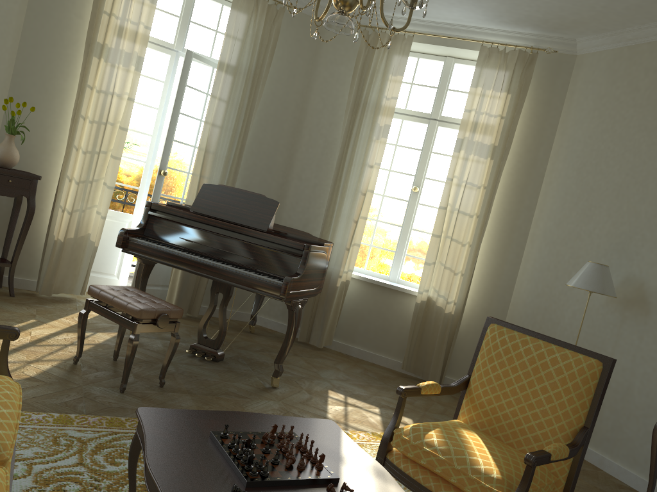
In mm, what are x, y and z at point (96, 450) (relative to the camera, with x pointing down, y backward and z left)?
(1004, -2796, 1140)

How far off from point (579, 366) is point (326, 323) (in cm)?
354

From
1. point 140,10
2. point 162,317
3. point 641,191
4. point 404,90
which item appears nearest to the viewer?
point 162,317

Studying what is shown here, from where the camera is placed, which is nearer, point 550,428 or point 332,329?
point 550,428

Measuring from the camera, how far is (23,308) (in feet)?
15.9

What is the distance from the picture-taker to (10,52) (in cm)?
511

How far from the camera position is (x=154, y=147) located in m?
6.12

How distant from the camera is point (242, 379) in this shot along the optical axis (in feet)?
14.5

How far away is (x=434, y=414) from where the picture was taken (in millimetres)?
4762

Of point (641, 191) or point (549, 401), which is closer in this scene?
point (549, 401)

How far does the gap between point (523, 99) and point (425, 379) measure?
9.57 ft

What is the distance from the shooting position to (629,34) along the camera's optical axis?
4940 millimetres

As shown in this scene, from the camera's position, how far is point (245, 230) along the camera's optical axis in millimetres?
4409

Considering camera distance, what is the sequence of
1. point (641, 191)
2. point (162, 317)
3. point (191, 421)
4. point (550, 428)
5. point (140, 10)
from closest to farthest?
point (191, 421)
point (550, 428)
point (162, 317)
point (641, 191)
point (140, 10)

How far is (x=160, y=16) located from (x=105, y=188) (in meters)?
1.92

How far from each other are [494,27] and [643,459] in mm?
4043

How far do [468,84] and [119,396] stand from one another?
15.3ft

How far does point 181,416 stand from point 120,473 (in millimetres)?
680

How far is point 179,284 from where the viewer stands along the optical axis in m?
5.83

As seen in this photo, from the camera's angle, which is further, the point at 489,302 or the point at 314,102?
the point at 314,102

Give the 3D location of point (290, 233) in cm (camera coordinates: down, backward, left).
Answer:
(-10, -467, 31)

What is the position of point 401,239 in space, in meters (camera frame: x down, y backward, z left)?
(-0.07, -6.28, -0.81)

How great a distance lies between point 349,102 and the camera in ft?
19.8
